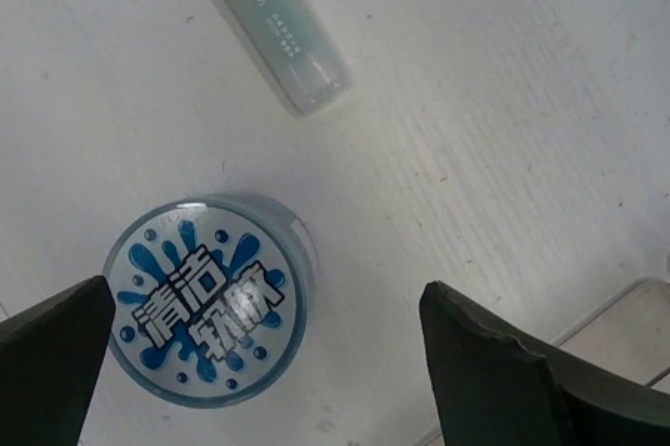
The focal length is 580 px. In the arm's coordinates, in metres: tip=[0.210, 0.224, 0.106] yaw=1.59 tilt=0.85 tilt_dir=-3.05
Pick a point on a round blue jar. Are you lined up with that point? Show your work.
Round blue jar: pixel (211, 273)
Where the gripper would land if lowered straight down: (273, 283)
Error right in the image ≈ -0.019 m
Error up in the image ≈ 0.002 m
Image right, in the arm's axes = (cos(yaw), sin(yaw)) = (cos(1.59), sin(1.59)) = (-0.019, 1.000)
Image up, in the arm's axes = (-sin(yaw), cos(yaw)) = (-1.000, -0.019)
Move = error right × image right + error up × image up = -0.019 × (-0.019, 1.000) + 0.002 × (-1.000, -0.019) = (-0.002, -0.019) m
Target = tip + move = (0.210, 0.224) + (-0.002, -0.019) = (0.208, 0.205) m
Length of the move = √((-0.002)² + (-0.019)²) = 0.019 m
Lined up (within 0.02 m)? 0.019 < 0.02, so yes
